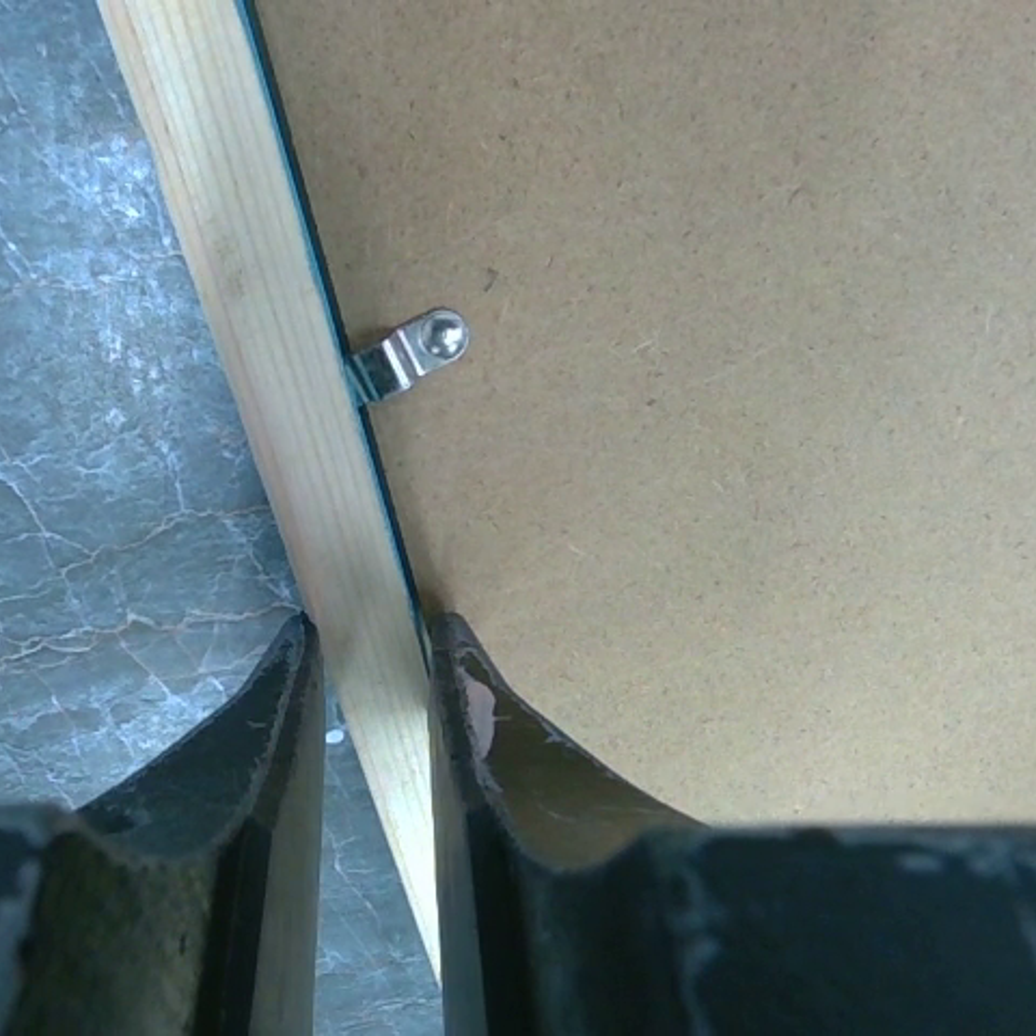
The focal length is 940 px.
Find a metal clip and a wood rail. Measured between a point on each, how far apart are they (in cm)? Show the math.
Metal clip: pixel (411, 355), depth ~ 13.4 cm
Wood rail: pixel (249, 260), depth ~ 12.0 cm
Gap in the image plane ~ 2.3 cm
Depth gap = 13.4 - 12.0 = 1.4 cm
Total distance = sqrt(gap in the image plane**2 + depth gap**2) = sqrt(2.3**2 + 1.4**2) = 2.7 cm
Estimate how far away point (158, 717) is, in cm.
16.7
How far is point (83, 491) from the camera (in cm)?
14.6
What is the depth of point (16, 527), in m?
0.148
